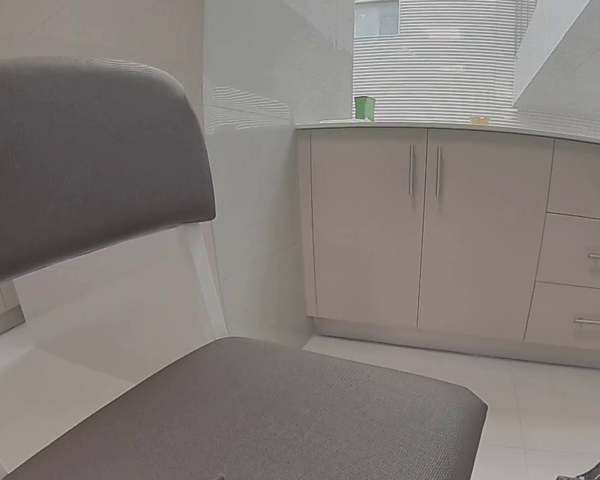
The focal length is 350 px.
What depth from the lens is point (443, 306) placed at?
108.7 centimetres

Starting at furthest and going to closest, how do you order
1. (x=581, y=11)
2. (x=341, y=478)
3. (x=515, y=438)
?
(x=581, y=11)
(x=515, y=438)
(x=341, y=478)

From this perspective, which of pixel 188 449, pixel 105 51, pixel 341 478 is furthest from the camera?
pixel 105 51

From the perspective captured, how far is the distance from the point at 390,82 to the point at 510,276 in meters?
1.08

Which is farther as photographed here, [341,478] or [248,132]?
[248,132]

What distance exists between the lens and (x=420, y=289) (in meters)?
1.11

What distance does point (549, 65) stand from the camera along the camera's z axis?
122.8cm

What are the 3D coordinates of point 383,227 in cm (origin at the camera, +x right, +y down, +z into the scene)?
(26.4, -4.5, 112.3)

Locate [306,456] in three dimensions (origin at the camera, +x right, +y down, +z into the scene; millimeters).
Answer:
(-1, 171, 250)

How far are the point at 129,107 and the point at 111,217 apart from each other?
125 millimetres

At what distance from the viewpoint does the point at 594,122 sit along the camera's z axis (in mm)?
1176

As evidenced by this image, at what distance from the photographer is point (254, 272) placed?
3.247 ft

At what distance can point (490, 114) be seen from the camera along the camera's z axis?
1426 millimetres

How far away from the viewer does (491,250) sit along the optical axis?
0.98 metres

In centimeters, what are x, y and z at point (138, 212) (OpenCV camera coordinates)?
(-18.2, -3.4, 39.9)

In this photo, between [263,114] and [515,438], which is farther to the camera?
[263,114]

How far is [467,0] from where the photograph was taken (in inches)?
53.47

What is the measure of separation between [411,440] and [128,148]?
1.354 ft

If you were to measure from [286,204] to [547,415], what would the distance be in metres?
1.03

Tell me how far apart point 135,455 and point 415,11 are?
1.86 meters

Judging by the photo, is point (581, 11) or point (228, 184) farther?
point (581, 11)

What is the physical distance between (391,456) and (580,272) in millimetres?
1008

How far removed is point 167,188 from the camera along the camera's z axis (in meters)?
0.43
